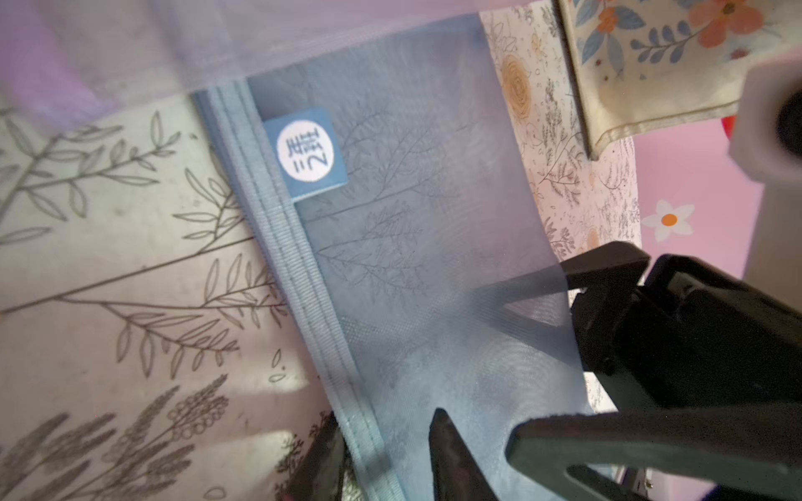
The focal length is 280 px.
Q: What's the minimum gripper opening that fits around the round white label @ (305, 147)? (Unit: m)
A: Approximately 0.018 m.
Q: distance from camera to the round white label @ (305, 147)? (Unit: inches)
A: 3.4 in from the camera.
